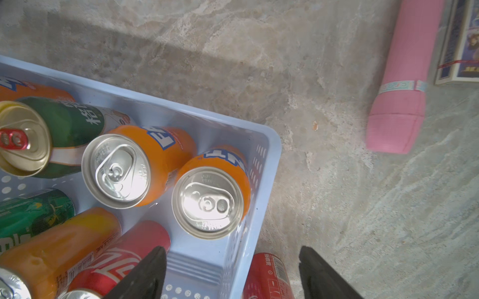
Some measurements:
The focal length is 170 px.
- If x increases rightward in the image, is the image x of the pink tube at (396, 115) minus the image x of the corner orange Fanta can at (212, 191) positive or negative?
= positive
- To crop the corner orange Fanta can at (212, 191) out of the photo while keeping the pink tube at (396, 115), which edge should you trim from: top or bottom?
= bottom
- If the image is rotated 180 degrees, which side of the pink tube at (396, 115) does the corner orange Fanta can at (212, 191) end up on: right or left?
= right
